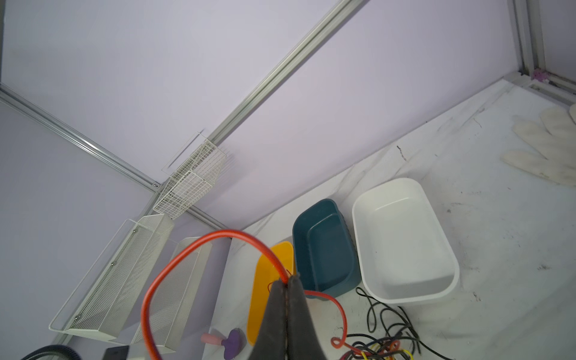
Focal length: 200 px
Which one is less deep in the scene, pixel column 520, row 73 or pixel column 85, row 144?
pixel column 520, row 73

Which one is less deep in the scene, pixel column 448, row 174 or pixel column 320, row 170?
pixel column 448, row 174

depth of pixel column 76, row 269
23.4 inches

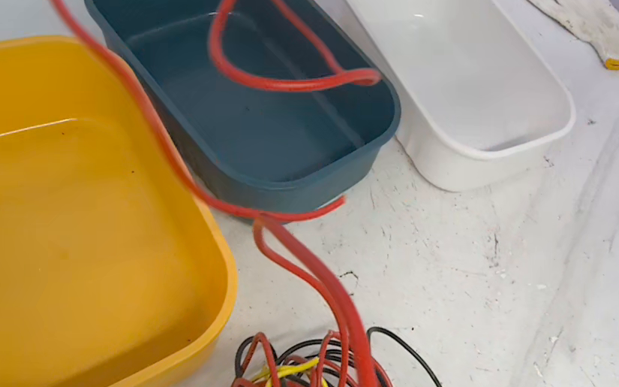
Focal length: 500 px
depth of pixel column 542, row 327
15.2 inches

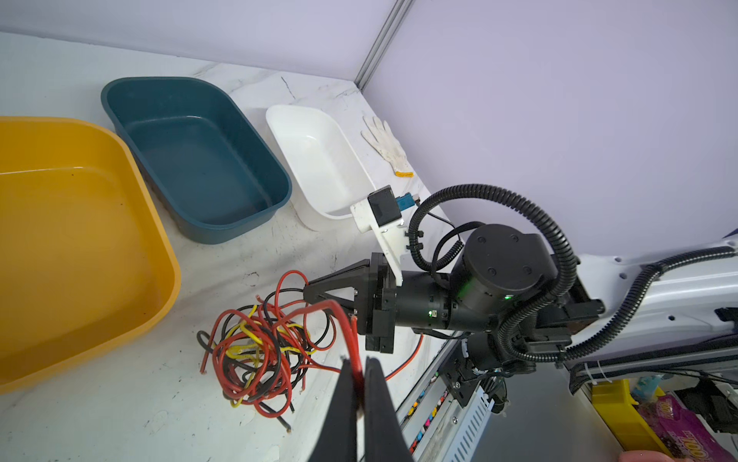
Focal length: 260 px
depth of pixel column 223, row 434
10.9 inches

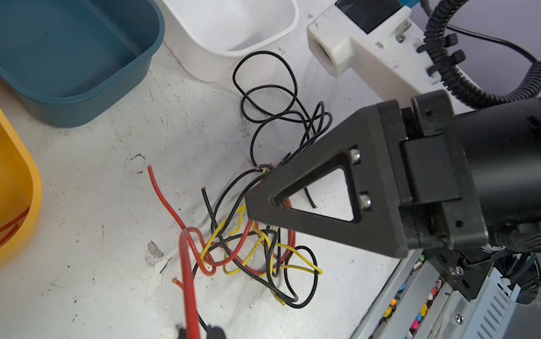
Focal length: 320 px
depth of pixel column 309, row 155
7.1 inches

